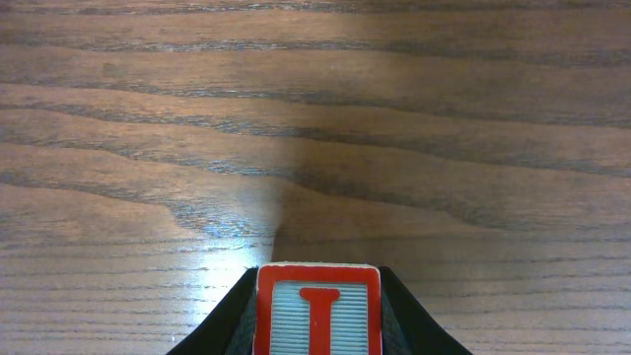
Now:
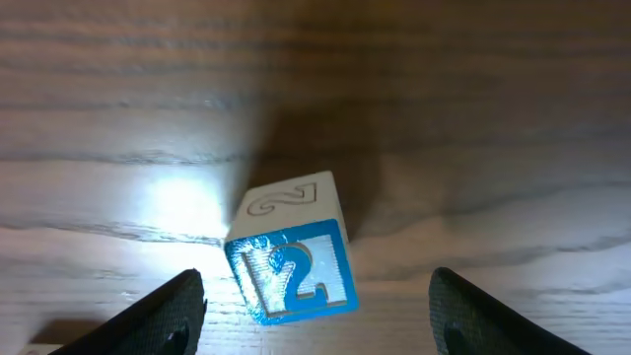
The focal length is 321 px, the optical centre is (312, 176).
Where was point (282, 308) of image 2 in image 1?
out of view
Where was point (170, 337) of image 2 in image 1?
on the gripper
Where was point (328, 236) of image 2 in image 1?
moved
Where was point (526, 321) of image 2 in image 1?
on the gripper
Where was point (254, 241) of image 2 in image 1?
moved
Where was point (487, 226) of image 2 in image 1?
out of view
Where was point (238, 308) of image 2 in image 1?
out of view
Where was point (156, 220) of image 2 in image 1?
out of view
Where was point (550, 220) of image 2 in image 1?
out of view
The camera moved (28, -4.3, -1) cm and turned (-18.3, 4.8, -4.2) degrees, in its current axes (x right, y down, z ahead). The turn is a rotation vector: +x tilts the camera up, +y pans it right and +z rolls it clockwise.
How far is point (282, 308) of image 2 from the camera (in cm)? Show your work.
Same point in image 1: out of view, so can't triangulate
Depth ≈ 8.6 cm
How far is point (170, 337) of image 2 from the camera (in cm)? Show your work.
Same point in image 1: it moves with the camera, so can't triangulate
Depth ≈ 7.6 cm
